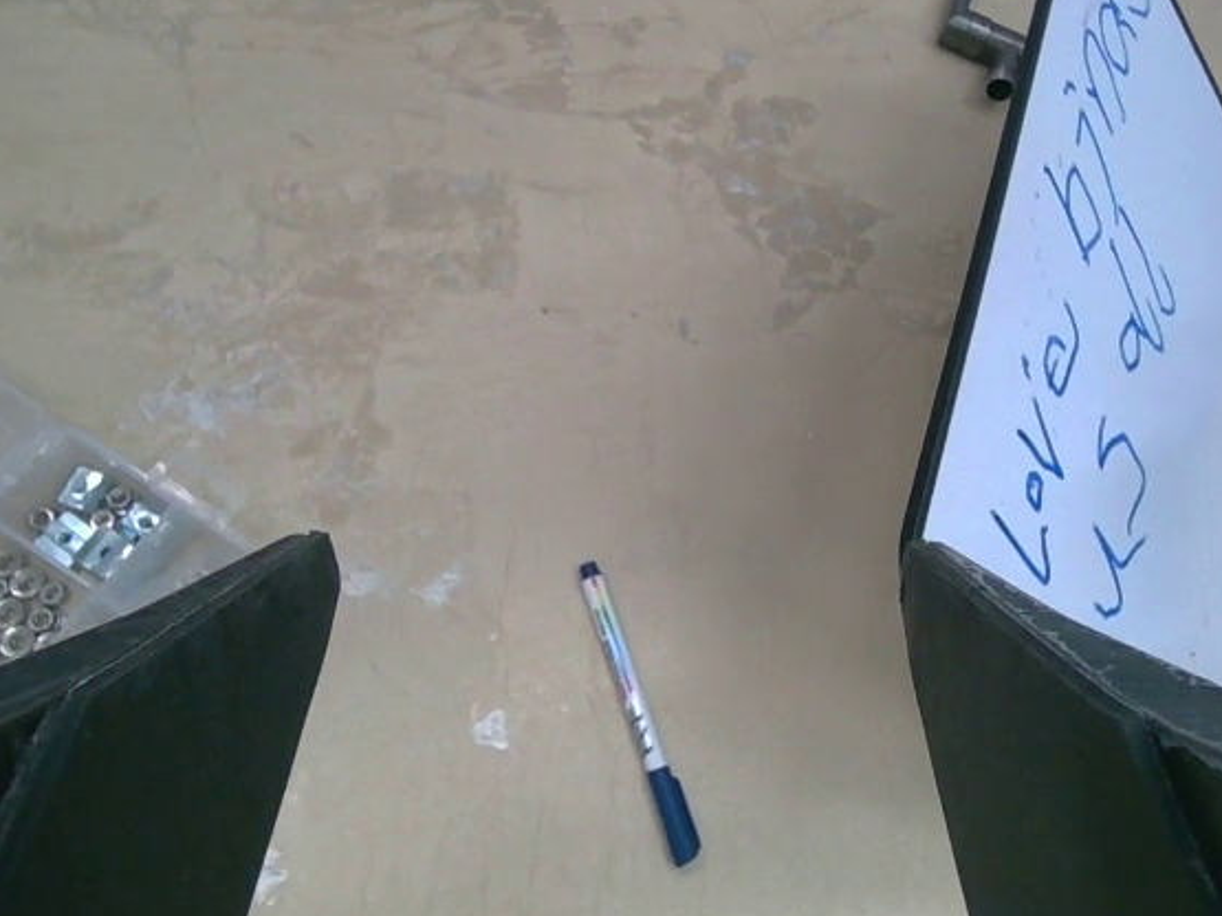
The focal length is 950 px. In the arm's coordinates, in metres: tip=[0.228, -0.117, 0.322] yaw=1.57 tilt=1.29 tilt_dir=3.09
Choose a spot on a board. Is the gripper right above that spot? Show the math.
Board: at (1086, 470)
Where the gripper would land: (515, 750)
Offset right in the picture ≈ 0.220 m
Offset up in the picture ≈ 0.101 m
Picture right, in the arm's axes = (cos(yaw), sin(yaw)) = (cos(1.57), sin(1.57)) = (0.001, 1.000)
Picture up, in the arm's axes = (-sin(yaw), cos(yaw)) = (-1.000, 0.001)
Move = offset right × picture right + offset up × picture up = 0.220 × (0.001, 1.000) + 0.101 × (-1.000, 0.001) = (-0.101, 0.220) m
Goal = tip + move = (0.228, -0.117) + (-0.101, 0.220) = (0.127, 0.103) m
Length of the move = √((-0.101)² + 0.220²) = 0.242 m
Lined up (within 0.02 m)? 0.242 ≥ 0.02, so no
